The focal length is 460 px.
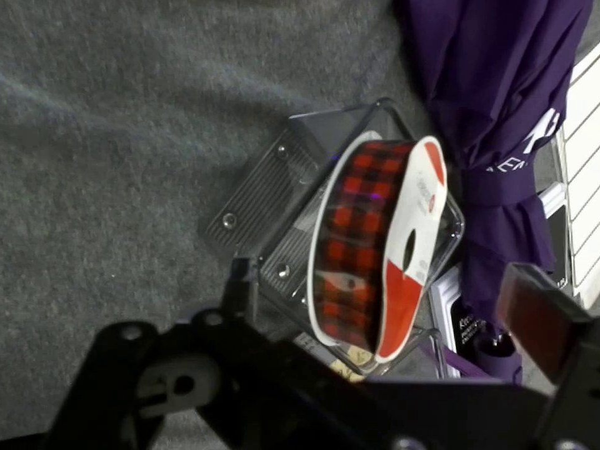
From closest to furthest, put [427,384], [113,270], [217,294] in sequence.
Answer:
[427,384] < [113,270] < [217,294]

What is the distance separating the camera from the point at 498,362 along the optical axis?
0.378 meters

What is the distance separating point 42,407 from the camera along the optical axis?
0.700 ft

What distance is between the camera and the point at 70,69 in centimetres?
18.9

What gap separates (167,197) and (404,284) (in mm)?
122

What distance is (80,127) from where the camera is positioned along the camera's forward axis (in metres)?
0.196

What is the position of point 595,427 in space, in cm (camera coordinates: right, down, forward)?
(4.8, 3.3, 7.4)

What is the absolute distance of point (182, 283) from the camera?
0.242 m

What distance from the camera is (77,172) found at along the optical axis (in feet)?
0.654

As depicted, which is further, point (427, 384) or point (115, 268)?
point (115, 268)

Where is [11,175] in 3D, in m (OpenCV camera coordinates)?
(-0.117, -0.020, 0.186)

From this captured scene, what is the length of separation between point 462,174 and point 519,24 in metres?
0.118

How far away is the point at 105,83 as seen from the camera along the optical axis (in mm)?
198

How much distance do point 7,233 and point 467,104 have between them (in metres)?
0.244

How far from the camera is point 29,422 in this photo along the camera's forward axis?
0.212 meters

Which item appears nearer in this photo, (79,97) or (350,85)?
(79,97)

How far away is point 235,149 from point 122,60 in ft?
0.224
